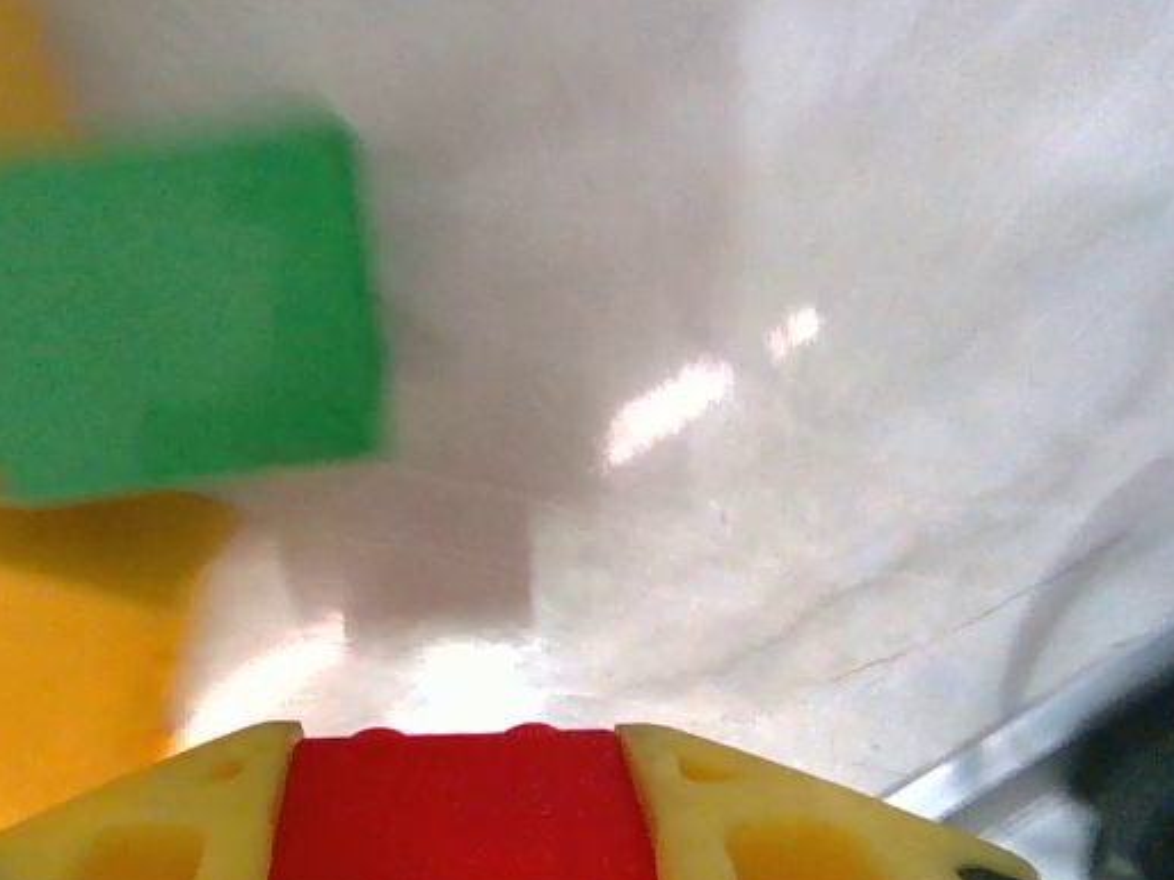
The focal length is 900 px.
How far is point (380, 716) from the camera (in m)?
0.129
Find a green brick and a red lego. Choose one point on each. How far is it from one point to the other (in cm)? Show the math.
Green brick: pixel (161, 305), depth ≈ 8.0 cm
Red lego: pixel (446, 860), depth ≈ 7.0 cm
Difference across the image ≈ 5.2 cm
Depth difference = 8.0 - 7.0 = 1.0 cm
Distance = √(difference across the image² + depth difference²) = √(5.2² + 1.0²) = 5.3 cm
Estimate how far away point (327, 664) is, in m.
0.126
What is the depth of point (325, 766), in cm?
7.9
